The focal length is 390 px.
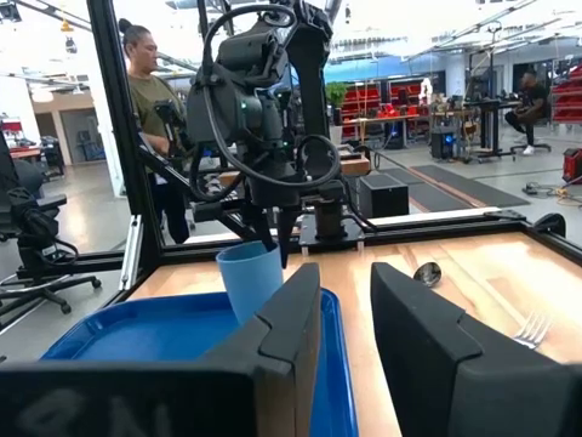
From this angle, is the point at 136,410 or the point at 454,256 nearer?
the point at 136,410

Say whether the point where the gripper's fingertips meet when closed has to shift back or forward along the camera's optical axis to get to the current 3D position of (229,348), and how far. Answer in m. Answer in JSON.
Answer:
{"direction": "back", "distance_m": 0.046}

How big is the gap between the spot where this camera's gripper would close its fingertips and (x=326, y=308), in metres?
0.409

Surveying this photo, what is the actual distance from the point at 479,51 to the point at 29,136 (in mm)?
5919

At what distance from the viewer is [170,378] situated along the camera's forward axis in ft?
0.112

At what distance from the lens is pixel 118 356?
19.24 inches

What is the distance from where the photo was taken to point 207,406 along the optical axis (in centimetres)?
3.4

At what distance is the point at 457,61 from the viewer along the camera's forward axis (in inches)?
210.19

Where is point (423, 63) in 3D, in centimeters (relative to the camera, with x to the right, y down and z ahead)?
(184.2, -214.1, 533.5)

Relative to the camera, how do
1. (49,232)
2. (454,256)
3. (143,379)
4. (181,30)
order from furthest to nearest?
(181,30), (49,232), (454,256), (143,379)

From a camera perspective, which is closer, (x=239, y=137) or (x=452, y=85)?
(x=239, y=137)

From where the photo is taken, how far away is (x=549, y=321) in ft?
1.414

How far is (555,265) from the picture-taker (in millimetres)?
566

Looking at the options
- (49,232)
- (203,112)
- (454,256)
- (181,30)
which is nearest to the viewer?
(203,112)

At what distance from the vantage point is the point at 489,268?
0.583 m

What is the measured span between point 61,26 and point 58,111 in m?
1.020

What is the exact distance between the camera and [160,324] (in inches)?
21.84

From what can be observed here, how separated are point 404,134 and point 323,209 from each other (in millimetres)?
5241

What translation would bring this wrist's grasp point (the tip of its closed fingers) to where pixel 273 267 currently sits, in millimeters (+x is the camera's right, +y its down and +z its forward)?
(-36, 39, 351)

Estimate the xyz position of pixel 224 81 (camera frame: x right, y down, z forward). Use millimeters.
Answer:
(-65, -135, 390)

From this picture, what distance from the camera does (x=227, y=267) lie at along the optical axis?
45.3 centimetres

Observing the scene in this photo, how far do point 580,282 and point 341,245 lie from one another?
37.9cm

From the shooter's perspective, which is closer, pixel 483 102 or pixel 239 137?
pixel 239 137

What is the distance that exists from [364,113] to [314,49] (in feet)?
16.606

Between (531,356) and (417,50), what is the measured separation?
5915mm

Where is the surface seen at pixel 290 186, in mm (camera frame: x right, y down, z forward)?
(0, -34, 421)

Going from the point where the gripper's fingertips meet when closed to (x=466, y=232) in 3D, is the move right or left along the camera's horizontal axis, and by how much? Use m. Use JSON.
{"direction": "right", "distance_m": 0.319}
